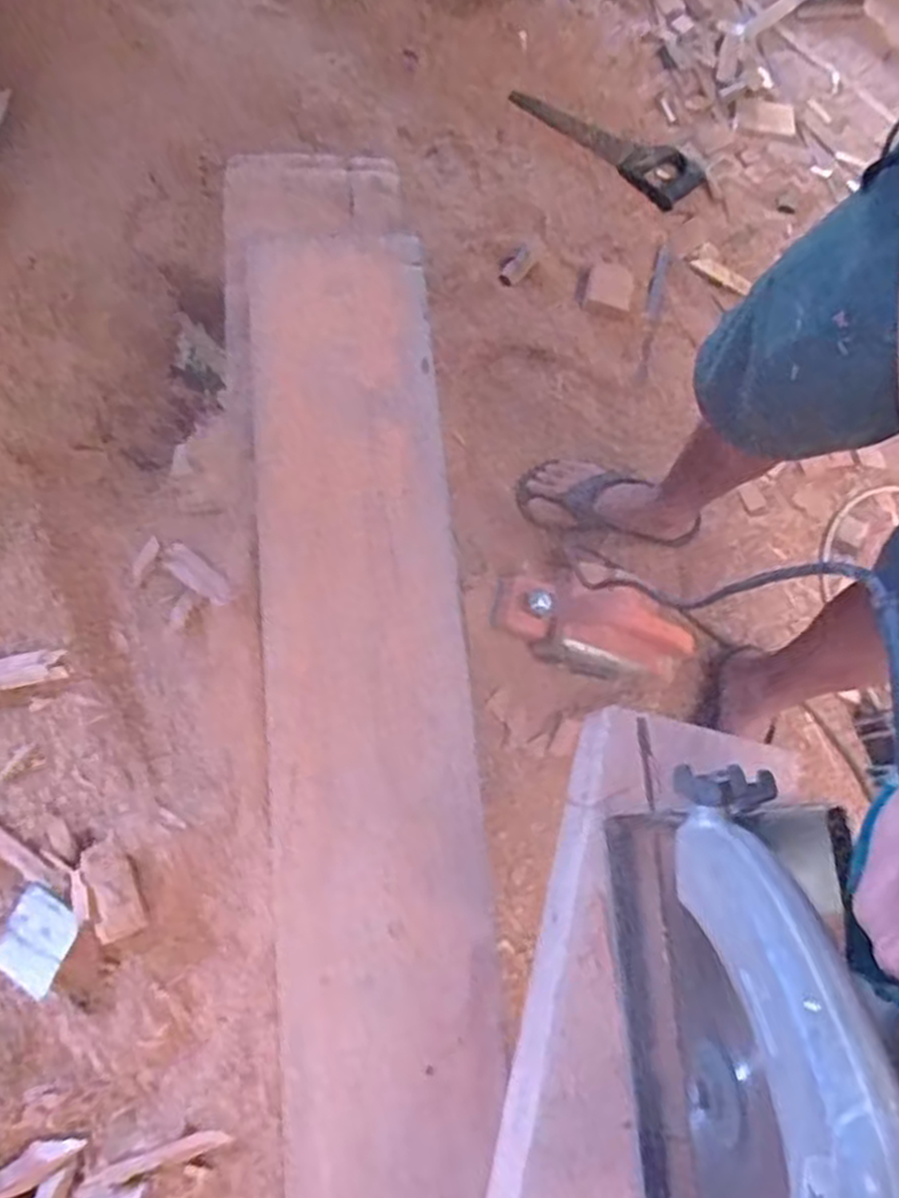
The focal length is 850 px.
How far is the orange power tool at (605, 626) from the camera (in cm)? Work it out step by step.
Edges: (492, 618), (695, 641)
Real size parallel to the image plane ≈ 27.2 cm
Size in pixels = √((695 − 492)² + (641 − 618)²) = 204 px
Distance from the camera = focal length × real size ÷ size in pixels = 850 × 27.2 ÷ 204 = 113.3 cm
